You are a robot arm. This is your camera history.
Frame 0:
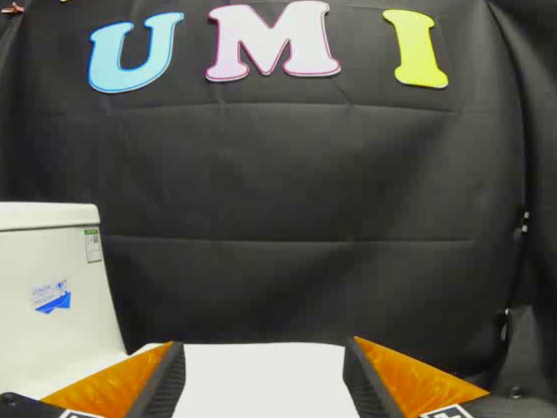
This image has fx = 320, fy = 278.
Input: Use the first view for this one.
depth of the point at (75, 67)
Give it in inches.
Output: 32.4 inches.
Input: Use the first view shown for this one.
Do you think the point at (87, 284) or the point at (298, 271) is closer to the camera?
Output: The point at (87, 284).
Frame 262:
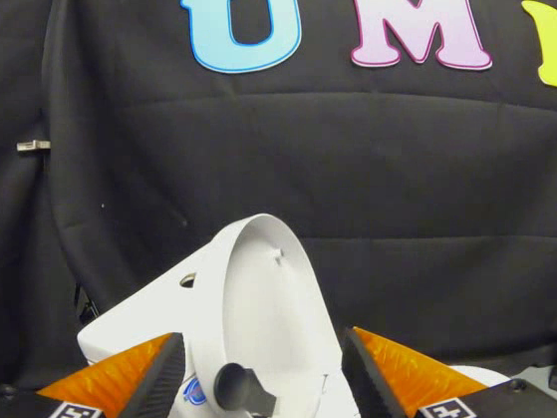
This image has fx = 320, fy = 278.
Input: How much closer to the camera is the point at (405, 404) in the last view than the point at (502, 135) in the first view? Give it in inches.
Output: 27.9 inches.
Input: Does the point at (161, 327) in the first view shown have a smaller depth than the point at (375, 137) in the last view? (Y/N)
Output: N.
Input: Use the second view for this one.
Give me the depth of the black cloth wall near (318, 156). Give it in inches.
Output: 30.1 inches.
